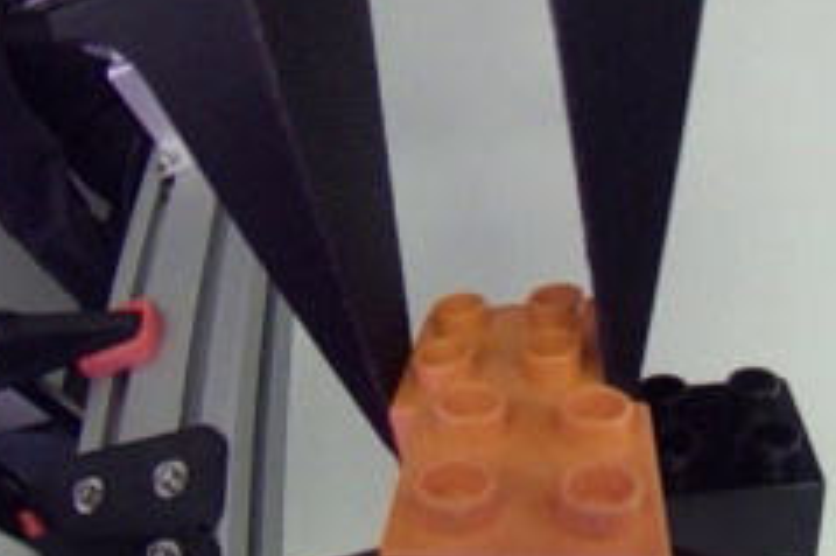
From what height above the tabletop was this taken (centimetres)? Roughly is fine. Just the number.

24

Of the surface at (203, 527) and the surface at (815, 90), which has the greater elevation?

surface at (203, 527)

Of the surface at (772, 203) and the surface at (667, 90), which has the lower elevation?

surface at (772, 203)

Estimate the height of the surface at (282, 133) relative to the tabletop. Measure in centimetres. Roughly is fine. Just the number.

19

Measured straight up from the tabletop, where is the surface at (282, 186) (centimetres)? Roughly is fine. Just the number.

18

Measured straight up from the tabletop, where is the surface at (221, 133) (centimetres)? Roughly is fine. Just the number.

19

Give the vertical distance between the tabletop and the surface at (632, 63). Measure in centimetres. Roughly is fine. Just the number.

19

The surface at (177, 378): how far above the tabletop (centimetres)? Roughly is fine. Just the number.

4

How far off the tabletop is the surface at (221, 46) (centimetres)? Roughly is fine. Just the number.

20

